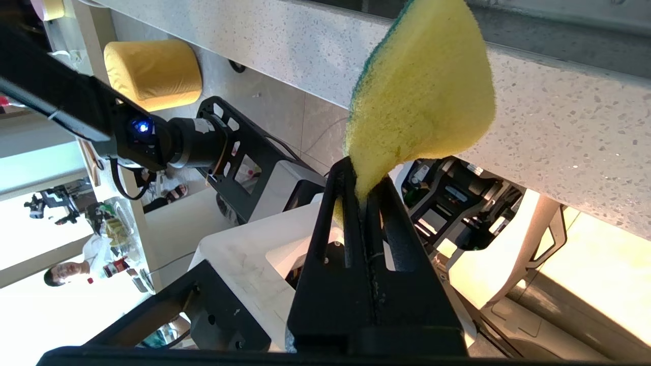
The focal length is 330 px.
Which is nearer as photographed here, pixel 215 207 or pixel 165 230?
pixel 165 230

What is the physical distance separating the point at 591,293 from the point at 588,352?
7.96 inches

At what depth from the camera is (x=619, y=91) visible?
0.217 m

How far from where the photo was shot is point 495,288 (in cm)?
103.7

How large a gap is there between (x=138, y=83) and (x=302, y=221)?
2.023 metres

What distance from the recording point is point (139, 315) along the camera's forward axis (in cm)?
25.1

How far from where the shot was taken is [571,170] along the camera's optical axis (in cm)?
25.3

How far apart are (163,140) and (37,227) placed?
4.782 metres

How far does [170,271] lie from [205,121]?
1277 mm

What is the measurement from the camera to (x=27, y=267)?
11.833ft

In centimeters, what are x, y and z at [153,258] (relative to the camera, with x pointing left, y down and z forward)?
(81.8, 34.8, 154.8)

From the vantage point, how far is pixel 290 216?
1.283 ft

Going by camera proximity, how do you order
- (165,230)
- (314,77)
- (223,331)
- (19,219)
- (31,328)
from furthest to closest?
(19,219), (31,328), (165,230), (314,77), (223,331)

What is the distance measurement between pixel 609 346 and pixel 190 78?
251.7 cm

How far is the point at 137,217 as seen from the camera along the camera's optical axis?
4.532ft

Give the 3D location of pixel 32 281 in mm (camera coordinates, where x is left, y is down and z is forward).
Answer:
(3147, 1033, 3494)

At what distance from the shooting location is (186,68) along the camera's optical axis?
7.130 feet

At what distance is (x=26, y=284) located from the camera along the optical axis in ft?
11.341

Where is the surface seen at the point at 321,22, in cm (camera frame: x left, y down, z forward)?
(0.5, -18.2, 36.1)

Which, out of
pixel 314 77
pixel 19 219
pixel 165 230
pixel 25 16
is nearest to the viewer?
pixel 314 77

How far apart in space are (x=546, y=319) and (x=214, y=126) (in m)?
1.314

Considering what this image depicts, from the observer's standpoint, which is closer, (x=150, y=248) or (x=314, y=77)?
(x=314, y=77)

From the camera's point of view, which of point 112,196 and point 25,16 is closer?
point 25,16
